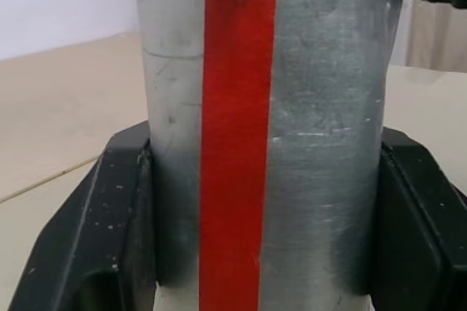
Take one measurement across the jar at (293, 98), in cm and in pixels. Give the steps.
True size ≈ 3.5 cm
Edge pixels: (148, 105), (383, 94)
Apparent size = √((383 - 148)² + (105 - 94)²) = 235 px
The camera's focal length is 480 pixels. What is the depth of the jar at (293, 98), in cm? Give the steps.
Depth = focal length × true size / apparent size = 480 × 3.5 / 235 = 7.1 cm
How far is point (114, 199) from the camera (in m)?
0.069
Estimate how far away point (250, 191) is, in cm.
6.7
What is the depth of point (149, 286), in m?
0.076
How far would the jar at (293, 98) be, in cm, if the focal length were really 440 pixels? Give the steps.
Depth = focal length × true size / apparent size = 440 × 3.5 / 235 = 6.6 cm
